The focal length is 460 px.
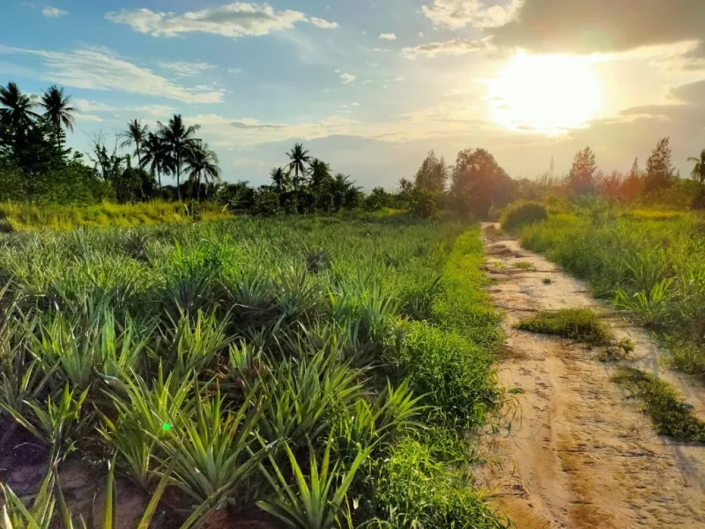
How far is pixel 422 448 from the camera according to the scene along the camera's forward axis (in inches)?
110

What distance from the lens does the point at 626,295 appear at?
20.9 ft

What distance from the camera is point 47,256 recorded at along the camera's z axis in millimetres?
6020

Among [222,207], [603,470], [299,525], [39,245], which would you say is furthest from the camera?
[222,207]

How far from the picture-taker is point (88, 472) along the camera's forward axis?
8.13 feet

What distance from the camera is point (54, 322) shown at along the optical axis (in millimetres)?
3602

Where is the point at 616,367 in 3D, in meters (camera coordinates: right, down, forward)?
(2.49, 0.97, 4.38)

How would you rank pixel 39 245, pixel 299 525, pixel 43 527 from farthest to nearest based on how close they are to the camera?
1. pixel 39 245
2. pixel 299 525
3. pixel 43 527

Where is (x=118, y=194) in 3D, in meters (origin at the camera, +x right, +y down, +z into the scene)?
(-20.35, -6.08, 40.44)

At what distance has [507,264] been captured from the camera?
39.6 feet

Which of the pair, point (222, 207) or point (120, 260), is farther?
point (222, 207)

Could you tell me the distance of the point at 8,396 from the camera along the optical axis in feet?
9.09

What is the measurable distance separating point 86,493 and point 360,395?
5.55ft

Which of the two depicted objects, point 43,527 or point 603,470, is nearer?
point 43,527

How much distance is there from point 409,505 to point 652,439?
1.94 m

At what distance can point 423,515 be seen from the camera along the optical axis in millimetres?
2283

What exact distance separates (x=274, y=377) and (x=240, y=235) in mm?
8909

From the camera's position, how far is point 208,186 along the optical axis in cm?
4956

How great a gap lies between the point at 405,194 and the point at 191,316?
48.6 meters

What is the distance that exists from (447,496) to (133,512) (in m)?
1.55

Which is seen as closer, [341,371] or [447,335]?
[341,371]

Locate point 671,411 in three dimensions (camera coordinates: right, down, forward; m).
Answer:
(2.36, 1.09, 3.43)

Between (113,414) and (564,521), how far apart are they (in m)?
2.71
